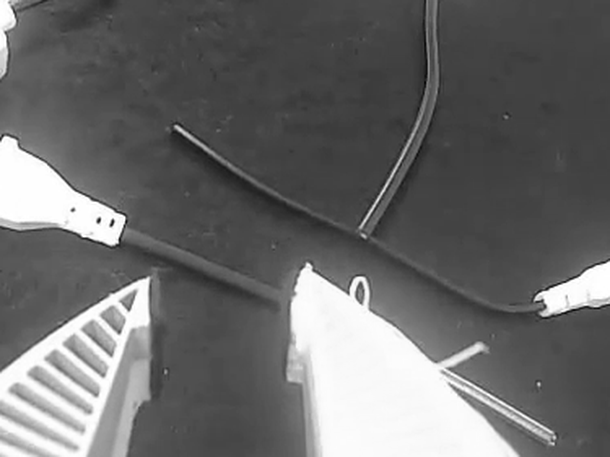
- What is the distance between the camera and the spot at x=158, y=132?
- 22.1 cm
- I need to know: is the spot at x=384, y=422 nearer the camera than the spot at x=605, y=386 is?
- Yes
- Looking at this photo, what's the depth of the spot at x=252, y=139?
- 23.2 cm
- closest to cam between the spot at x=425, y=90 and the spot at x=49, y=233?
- The spot at x=49, y=233
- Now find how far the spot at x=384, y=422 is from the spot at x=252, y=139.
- 14.9 cm
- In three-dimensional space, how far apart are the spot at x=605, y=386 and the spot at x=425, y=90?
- 11.1 cm
